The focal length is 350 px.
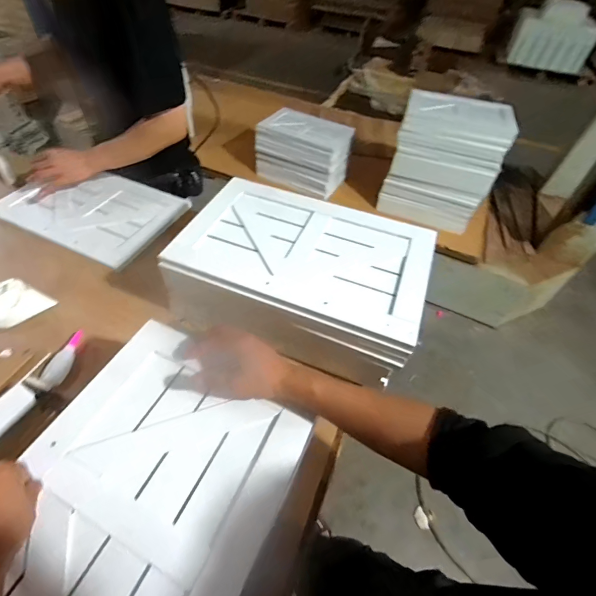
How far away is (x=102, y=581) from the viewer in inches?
12.43

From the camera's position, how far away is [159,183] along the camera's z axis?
980mm

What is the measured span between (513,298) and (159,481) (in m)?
1.706

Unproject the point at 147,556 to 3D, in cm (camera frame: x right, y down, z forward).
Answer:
(-14.2, 24.2, 33.1)

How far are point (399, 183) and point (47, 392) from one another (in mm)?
1588

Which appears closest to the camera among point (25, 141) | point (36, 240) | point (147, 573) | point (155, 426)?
point (147, 573)

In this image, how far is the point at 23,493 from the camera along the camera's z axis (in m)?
0.279

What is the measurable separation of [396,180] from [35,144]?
152.0cm

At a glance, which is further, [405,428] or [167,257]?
[167,257]

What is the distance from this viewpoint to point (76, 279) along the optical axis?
715mm

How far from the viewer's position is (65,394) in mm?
554

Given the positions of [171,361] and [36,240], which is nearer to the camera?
[171,361]

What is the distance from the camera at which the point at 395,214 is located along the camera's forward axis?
1759 mm

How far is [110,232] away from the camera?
2.655ft

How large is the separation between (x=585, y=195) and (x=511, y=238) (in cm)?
32.7

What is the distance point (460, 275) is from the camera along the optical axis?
1.744m

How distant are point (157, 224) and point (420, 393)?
52.76 inches

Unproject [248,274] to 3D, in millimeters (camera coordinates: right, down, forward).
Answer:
(-80, -38, 559)

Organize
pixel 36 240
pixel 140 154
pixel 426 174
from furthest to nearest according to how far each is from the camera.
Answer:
pixel 426 174 > pixel 140 154 > pixel 36 240

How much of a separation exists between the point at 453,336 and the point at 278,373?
152.4cm

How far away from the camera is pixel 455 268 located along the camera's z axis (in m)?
1.737

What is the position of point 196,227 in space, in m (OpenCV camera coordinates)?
(-0.183, -0.127, 0.617)

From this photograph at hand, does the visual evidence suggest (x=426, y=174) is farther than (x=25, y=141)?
Yes
